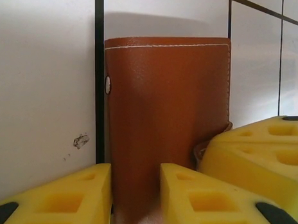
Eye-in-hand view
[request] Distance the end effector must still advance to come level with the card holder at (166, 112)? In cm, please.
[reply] 1.1 cm
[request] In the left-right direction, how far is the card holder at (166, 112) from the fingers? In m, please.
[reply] 0.011 m right
